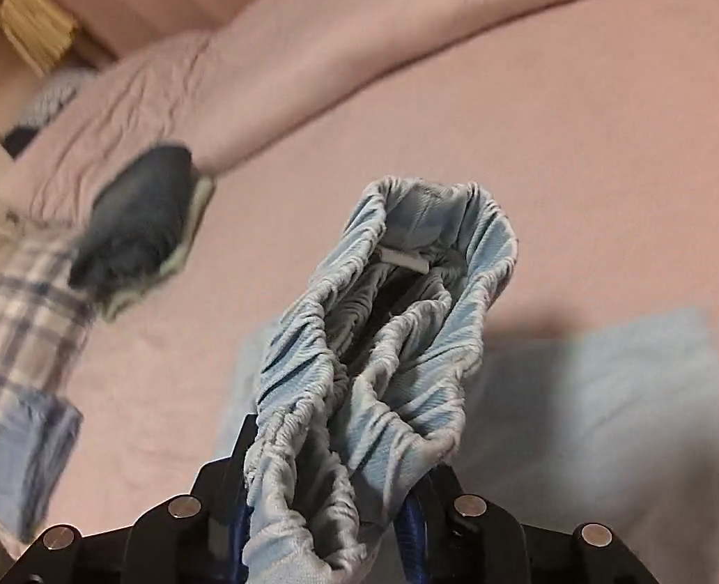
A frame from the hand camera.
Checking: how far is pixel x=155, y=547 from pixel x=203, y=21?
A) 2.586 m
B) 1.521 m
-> B)
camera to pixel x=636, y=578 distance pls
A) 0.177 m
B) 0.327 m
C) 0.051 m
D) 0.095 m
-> C)
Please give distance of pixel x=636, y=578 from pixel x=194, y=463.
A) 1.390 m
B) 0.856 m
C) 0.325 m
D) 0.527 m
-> C)
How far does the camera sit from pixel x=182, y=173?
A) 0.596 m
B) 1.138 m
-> A)
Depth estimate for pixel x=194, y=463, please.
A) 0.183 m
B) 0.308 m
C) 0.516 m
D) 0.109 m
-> B)
